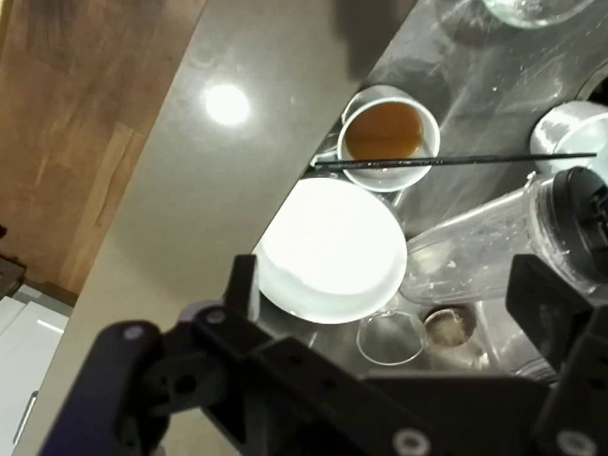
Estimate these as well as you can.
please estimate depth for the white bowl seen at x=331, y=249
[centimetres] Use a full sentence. The white bowl seen at x=331, y=249 has a depth from the camera of 48.1 cm.
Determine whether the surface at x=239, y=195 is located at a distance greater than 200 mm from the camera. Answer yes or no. yes
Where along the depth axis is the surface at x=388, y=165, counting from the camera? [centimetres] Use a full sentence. The camera is separated from the surface at x=388, y=165 by 40.5 cm.
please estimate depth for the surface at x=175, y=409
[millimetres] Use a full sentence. From the viewpoint of this photo, the surface at x=175, y=409 is 115 mm away.
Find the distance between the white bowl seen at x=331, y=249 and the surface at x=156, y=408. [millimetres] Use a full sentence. The segment joining the white bowl seen at x=331, y=249 and the surface at x=156, y=408 has a length of 380 mm.
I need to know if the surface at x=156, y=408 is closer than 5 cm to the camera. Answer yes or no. no
